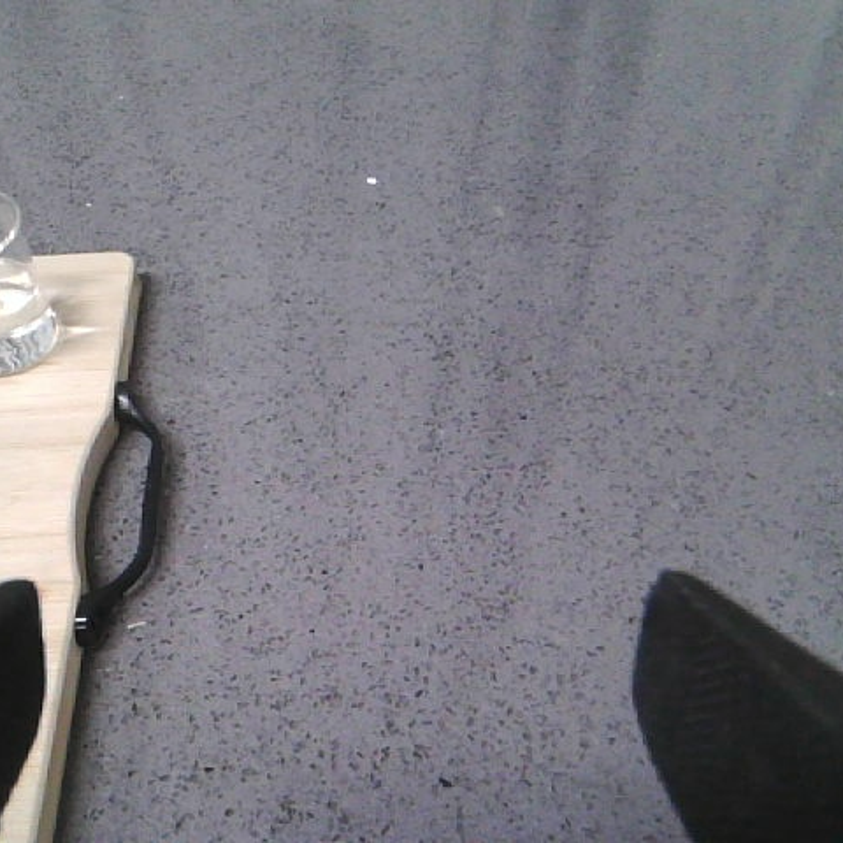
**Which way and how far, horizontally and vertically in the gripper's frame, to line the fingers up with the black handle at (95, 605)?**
8.6 centimetres to the left; 9.4 centimetres down.

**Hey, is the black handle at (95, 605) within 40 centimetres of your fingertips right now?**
Yes.

